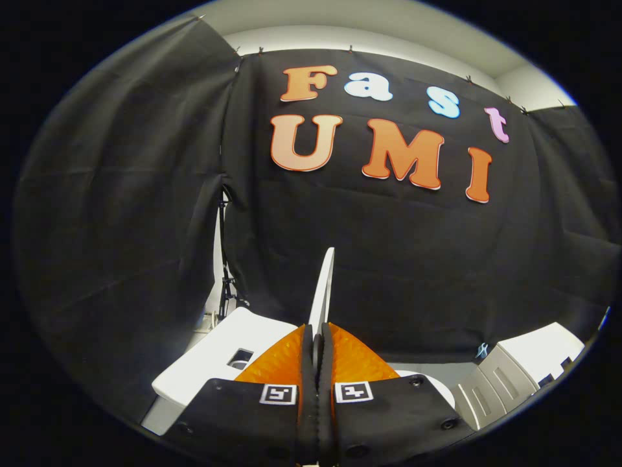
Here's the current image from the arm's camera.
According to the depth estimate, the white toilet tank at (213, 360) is 35.6cm from the camera.
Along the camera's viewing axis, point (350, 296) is 117.8cm out.
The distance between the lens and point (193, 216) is 98.3cm.
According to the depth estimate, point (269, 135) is 107.3cm from the camera.
